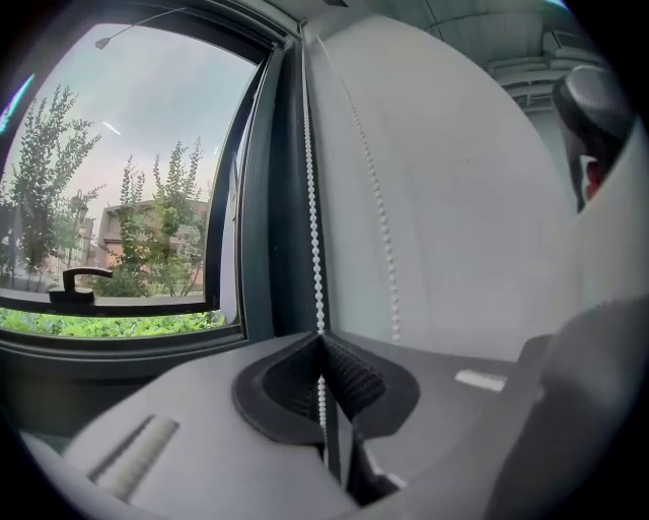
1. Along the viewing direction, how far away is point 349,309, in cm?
About 15.2 cm.
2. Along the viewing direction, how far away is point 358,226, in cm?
About 14.7 cm.
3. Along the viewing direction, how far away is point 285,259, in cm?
About 15.2 cm.
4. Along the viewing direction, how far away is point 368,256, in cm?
About 13.9 cm.
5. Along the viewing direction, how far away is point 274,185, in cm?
About 16.8 cm.
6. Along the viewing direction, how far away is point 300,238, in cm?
About 15.1 cm.
